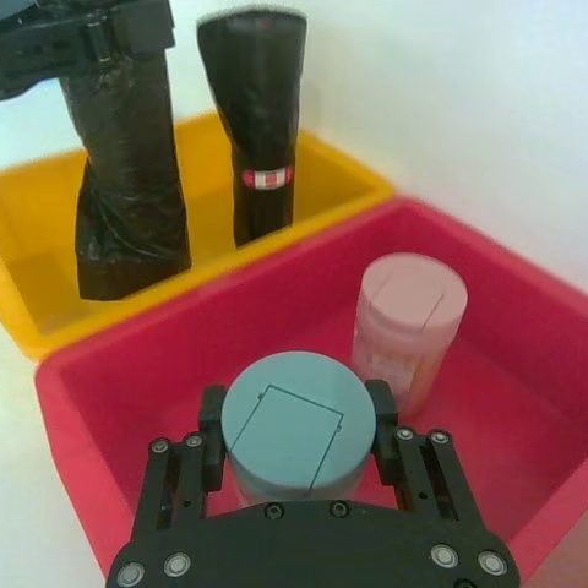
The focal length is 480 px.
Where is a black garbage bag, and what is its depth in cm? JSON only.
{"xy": [129, 185], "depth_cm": 23.8}
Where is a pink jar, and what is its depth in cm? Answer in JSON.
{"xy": [412, 320], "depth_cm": 21.0}
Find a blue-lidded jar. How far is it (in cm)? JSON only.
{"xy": [288, 423], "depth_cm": 14.6}
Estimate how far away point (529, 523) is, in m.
0.160
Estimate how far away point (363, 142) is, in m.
0.328
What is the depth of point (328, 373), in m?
0.156
